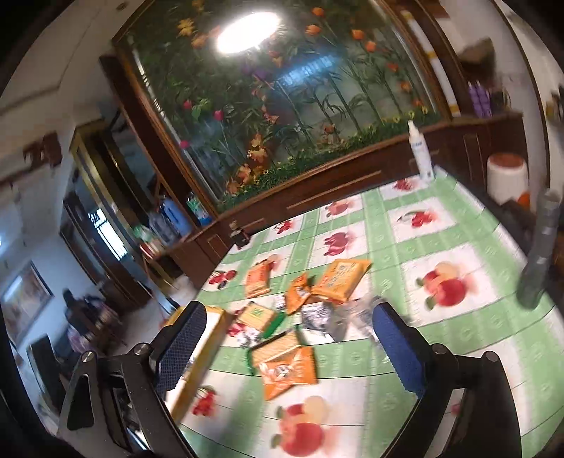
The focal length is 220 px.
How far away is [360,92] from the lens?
3.369ft

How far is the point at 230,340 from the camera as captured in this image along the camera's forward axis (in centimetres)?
40.3

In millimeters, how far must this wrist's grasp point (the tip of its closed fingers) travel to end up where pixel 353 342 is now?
201

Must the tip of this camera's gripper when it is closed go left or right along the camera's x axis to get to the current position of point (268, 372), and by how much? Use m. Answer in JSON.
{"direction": "left", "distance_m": 0.030}

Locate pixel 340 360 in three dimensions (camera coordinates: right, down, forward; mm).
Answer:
(72, 161, 262)

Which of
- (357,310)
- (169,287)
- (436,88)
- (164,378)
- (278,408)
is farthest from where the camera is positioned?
(169,287)

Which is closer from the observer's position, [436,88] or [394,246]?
[394,246]

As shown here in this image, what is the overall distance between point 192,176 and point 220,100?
0.613 metres

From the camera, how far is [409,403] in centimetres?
16.2

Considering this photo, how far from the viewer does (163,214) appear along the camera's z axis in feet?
5.611

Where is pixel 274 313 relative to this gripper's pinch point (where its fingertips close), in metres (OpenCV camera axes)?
(-0.025, 0.093, 0.256)

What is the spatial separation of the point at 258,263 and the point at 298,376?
1.301 ft

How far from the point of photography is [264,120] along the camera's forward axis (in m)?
1.214

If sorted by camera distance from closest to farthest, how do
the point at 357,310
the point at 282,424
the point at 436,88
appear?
the point at 282,424, the point at 357,310, the point at 436,88

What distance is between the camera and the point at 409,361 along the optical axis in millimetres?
65

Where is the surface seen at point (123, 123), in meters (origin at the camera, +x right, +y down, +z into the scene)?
(-3.174, -2.315, 2.824)

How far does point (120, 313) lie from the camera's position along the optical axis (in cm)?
313.9

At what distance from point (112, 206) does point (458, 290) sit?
2.623 m

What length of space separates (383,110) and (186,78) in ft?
4.436

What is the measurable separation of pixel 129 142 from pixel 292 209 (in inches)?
161.93

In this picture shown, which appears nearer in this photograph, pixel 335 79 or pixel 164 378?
pixel 164 378

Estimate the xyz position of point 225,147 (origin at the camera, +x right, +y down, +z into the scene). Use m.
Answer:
(-0.435, -0.666, 1.371)

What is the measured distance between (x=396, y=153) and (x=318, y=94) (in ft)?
1.922

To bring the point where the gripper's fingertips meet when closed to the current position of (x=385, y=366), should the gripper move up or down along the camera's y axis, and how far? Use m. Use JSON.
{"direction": "down", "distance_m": 0.117}

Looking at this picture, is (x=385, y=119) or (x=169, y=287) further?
(x=169, y=287)

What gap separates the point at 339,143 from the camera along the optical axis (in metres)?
1.217

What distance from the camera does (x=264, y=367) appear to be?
0.289 metres
